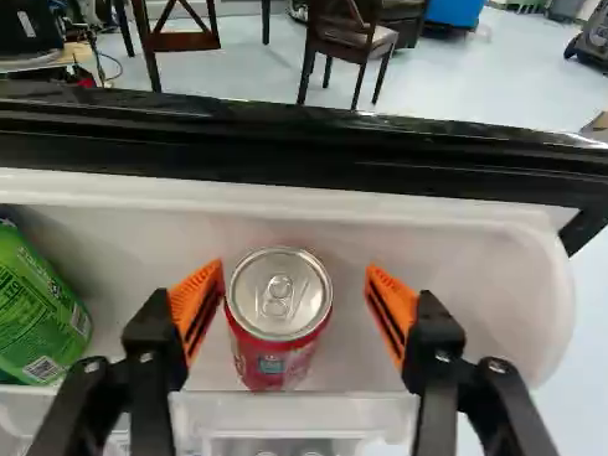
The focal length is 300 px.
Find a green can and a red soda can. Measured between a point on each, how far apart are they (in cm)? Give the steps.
Green can: pixel (3, 302), depth ≈ 14.1 cm
Red soda can: pixel (271, 353), depth ≈ 14.3 cm
Gap in the image plane ≈ 13.3 cm
Depth gap = 14.3 − 14.1 = 0.2 cm
Distance = √(gap in the image plane² + depth gap²) = √(13.3² + 0.2²) = 13.3 cm
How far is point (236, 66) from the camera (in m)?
2.258
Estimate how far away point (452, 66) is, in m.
2.778
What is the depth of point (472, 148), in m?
0.133
